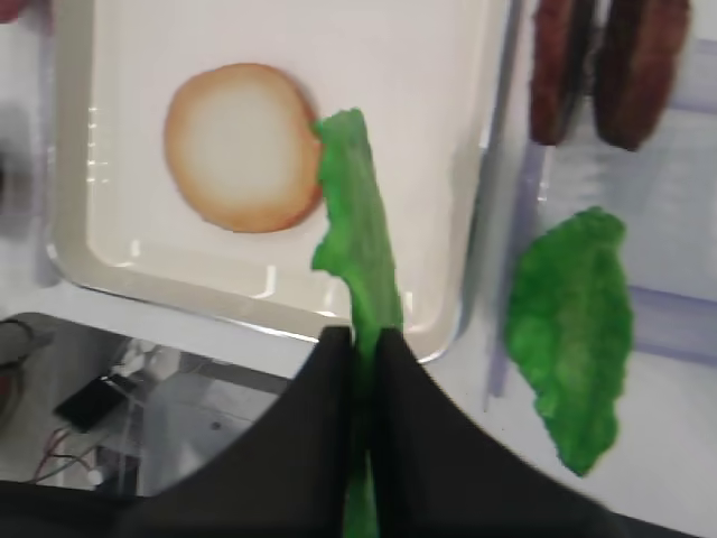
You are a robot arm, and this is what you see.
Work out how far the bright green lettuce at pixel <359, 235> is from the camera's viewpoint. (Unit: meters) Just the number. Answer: 0.115
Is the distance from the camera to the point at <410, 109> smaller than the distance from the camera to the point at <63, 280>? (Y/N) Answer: Y
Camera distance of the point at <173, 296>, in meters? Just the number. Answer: 0.343
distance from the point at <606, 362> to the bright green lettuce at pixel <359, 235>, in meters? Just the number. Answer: 0.147
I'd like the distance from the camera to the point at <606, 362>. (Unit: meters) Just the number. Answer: 0.216
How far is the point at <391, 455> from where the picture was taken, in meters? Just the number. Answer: 0.076
